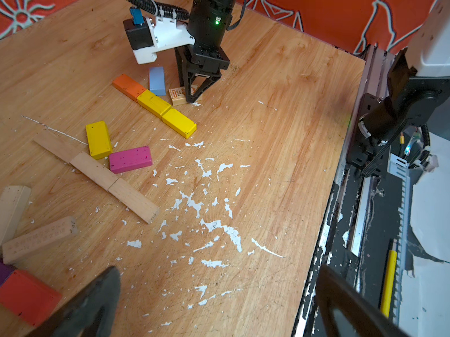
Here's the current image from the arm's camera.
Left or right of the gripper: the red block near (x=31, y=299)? Left!
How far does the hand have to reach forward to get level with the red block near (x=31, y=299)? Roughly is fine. About 3 in, forward only.
